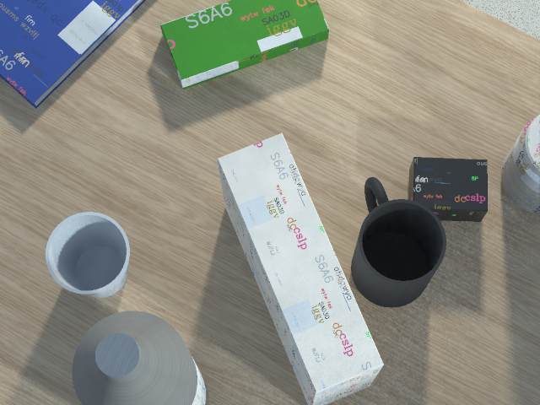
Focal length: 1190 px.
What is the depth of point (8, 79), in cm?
117.3
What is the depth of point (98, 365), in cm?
80.3
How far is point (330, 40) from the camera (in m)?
1.20
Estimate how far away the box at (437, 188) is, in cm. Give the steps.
Physical span ≈ 7.2 cm
Edges: (409, 187), (487, 190)
Span in the image = sqrt((487 - 409)^2 + (190 - 187)^2) = 78 px
Distance from the camera = focal length * physical span / span in the image = 1190 * 7.2 / 78 = 109.8 cm
